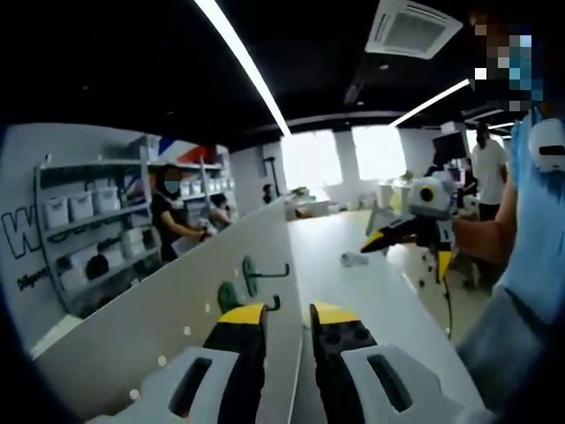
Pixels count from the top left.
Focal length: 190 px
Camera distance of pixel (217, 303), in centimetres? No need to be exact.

12 centimetres

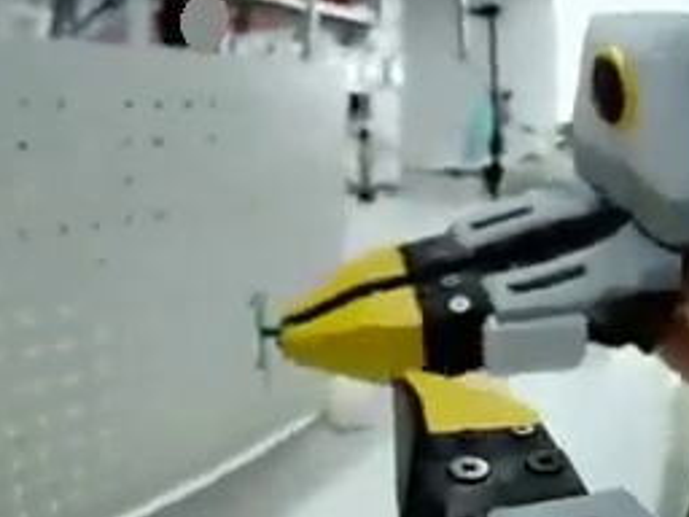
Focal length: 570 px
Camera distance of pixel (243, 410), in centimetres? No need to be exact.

51 centimetres

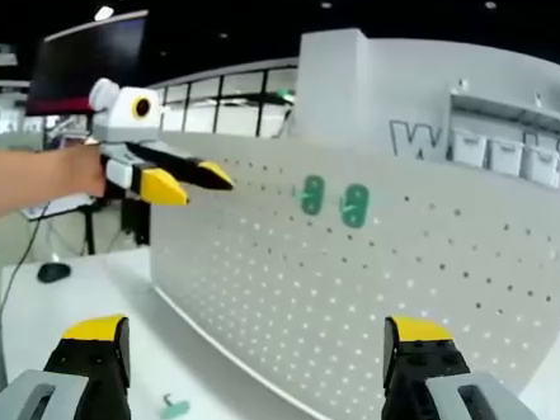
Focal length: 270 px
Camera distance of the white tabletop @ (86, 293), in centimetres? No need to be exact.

47 centimetres

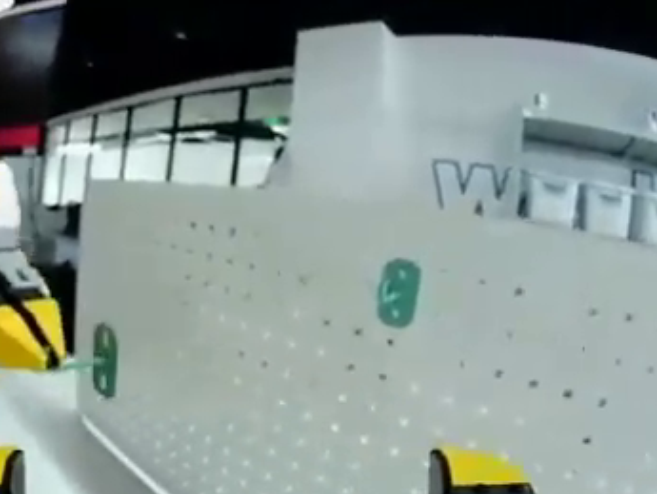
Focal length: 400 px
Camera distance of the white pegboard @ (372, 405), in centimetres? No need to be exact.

27 centimetres

